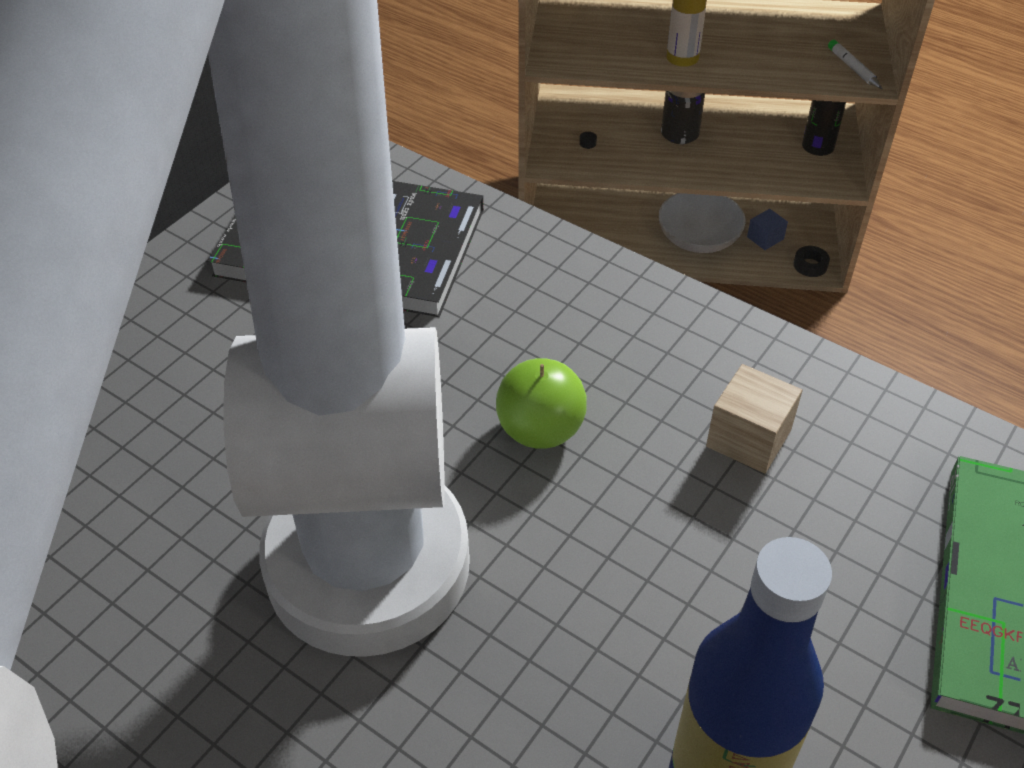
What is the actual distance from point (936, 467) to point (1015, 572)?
9.8 centimetres

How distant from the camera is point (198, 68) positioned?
0.364m

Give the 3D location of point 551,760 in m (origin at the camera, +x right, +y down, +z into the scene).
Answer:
(0.022, 0.213, 0.652)

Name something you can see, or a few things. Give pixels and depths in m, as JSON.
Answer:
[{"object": "bottle", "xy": [759, 668], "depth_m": 0.499}]

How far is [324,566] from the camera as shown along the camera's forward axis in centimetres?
67.4

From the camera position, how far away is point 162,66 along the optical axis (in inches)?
13.34

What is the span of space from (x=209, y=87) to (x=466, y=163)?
123.3 cm

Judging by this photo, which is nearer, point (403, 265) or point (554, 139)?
point (403, 265)

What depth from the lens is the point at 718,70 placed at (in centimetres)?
166.6

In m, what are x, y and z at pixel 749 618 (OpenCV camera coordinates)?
(0.100, 0.099, 0.486)

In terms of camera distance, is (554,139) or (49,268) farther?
(554,139)

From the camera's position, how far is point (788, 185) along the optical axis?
1.782 metres

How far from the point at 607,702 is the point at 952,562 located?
0.767 ft

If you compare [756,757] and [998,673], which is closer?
[756,757]

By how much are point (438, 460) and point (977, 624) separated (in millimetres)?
348

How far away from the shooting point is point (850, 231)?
187.0 centimetres

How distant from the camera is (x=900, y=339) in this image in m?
1.832

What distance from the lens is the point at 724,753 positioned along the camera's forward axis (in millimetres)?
540
